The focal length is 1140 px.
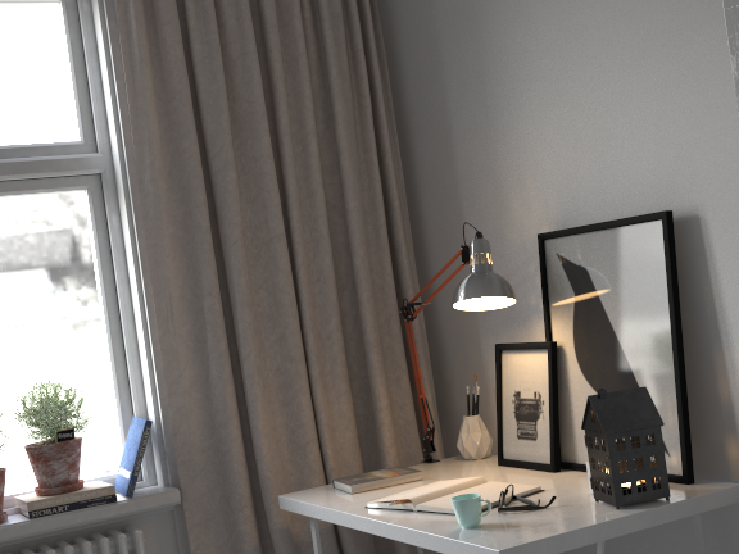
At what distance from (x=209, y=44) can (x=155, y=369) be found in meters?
0.95

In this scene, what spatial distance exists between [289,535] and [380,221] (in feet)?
3.24

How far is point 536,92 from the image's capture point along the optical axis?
118 inches

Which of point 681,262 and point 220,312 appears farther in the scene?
point 220,312

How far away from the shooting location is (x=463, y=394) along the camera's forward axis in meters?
3.50

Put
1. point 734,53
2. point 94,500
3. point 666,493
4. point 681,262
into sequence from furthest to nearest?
point 94,500, point 681,262, point 666,493, point 734,53

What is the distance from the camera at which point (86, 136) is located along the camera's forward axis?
3.35 metres

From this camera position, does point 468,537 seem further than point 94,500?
No

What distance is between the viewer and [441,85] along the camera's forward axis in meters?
3.41

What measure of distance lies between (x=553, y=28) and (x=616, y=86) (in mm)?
285

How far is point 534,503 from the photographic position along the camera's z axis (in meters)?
2.52

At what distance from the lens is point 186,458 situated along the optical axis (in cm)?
323

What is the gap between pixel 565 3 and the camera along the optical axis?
9.39 feet

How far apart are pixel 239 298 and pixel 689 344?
4.21ft

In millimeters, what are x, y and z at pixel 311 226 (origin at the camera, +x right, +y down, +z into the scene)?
(-176, -153, 3439)

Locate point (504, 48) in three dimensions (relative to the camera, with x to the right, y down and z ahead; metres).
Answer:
(0.37, -0.62, 3.11)

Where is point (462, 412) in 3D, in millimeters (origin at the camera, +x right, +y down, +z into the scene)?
(289, 420, 3520)

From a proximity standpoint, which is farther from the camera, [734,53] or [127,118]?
[127,118]

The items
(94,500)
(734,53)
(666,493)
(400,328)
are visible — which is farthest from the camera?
(400,328)

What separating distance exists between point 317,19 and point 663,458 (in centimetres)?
182

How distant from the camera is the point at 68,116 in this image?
3350 mm

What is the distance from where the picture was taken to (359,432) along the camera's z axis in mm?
3490

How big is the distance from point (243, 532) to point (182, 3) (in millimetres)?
1543
